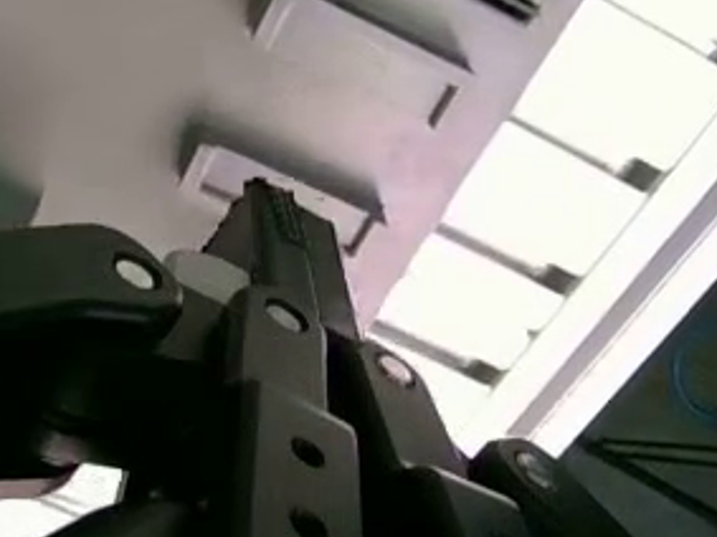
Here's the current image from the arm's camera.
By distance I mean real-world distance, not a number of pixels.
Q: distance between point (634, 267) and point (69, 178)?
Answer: I get 17.2 centimeters.
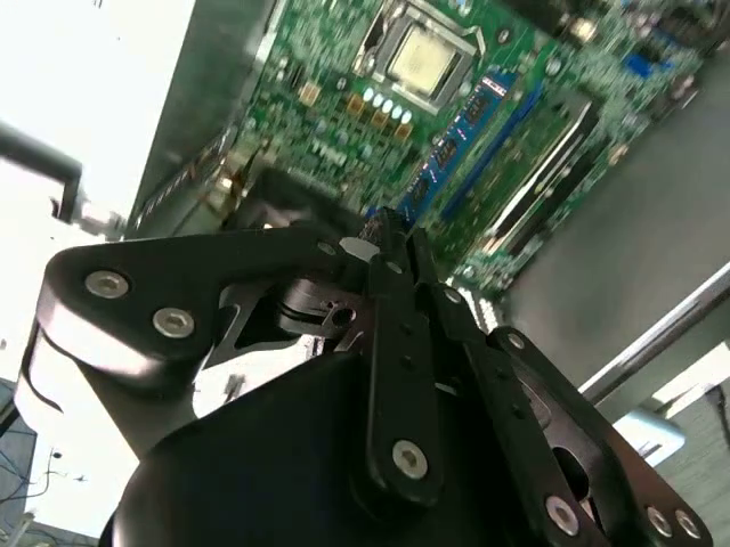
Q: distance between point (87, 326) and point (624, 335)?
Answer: I get 24.0 centimeters.
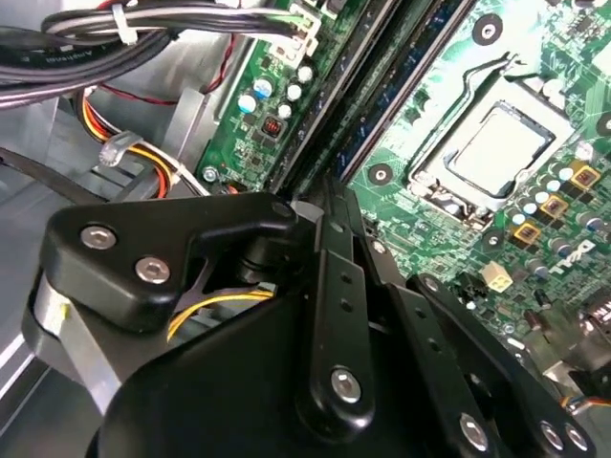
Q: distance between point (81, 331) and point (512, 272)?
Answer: I get 21.9 centimeters.
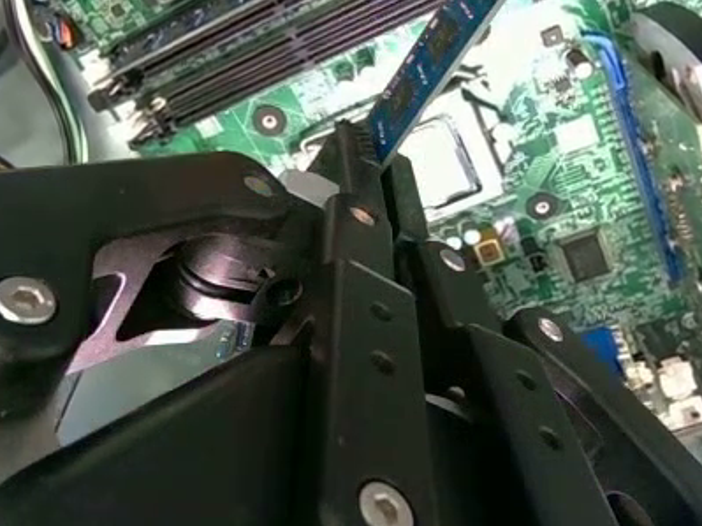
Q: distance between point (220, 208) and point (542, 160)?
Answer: I get 17.5 centimeters.
